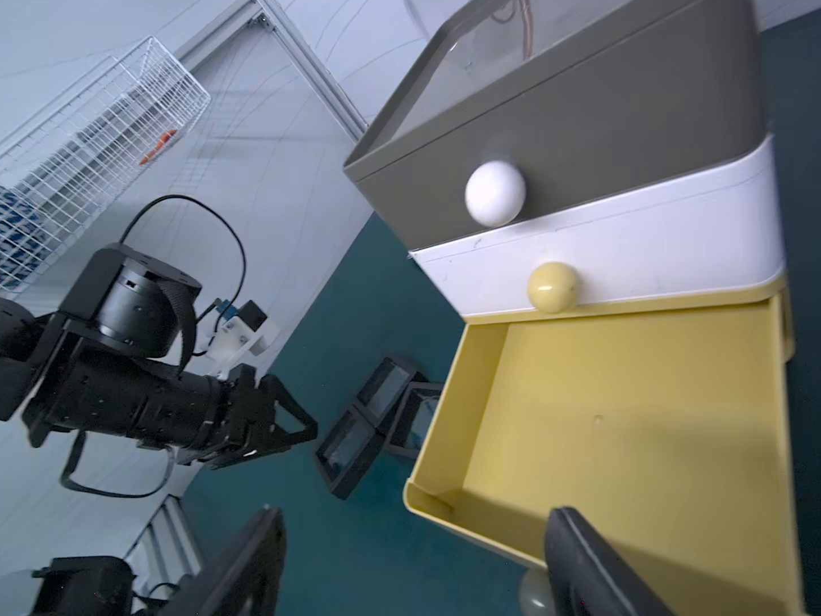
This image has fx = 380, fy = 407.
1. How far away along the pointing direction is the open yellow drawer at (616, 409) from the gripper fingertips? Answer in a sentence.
The fingertips would come level with the open yellow drawer at (616, 409) after a forward move of 144 millimeters.
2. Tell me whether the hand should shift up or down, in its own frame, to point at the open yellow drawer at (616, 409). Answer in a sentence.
To aim directly at the open yellow drawer at (616, 409), the end effector must shift, in its own frame, down.
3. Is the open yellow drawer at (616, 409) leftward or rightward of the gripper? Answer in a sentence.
Horizontally, the open yellow drawer at (616, 409) is offset from the gripper to the right.
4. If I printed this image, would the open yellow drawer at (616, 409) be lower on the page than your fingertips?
No.
